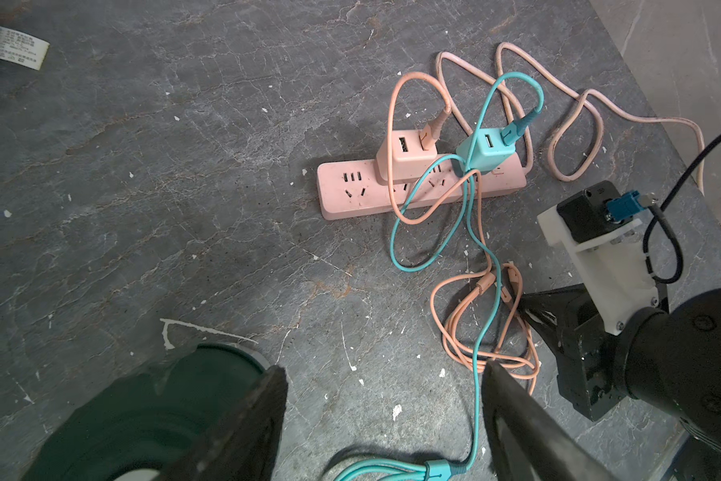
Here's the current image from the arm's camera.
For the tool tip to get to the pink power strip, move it 1.1 in left, 0.3 in up and 6.5 in forward.
